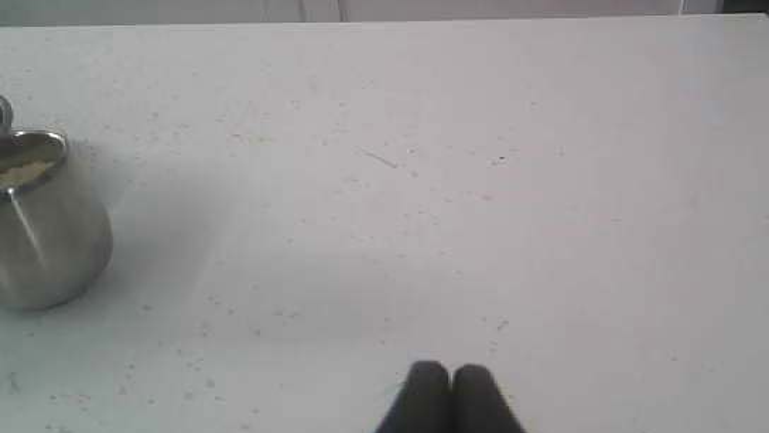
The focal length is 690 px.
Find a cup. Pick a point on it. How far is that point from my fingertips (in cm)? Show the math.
Where the fingertips would meet: pixel (447, 415), depth ≈ 12.0 cm
Cup: pixel (50, 224), depth ≈ 34.1 cm
Forward = object depth - fingertip depth = 34.1 - 12.0 = 22.1 cm
Right of the fingertips ≈ -19.4 cm
Down from the fingertips ≈ -3.5 cm
Straight-line distance = sqrt(forward^2 + right^2 + down^2) = sqrt(22.1^2 + (-19.4)^2 + (-3.5)^2) = 29.6 cm
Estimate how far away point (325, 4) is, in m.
0.783
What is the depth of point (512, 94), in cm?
56.0
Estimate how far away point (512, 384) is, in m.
0.320
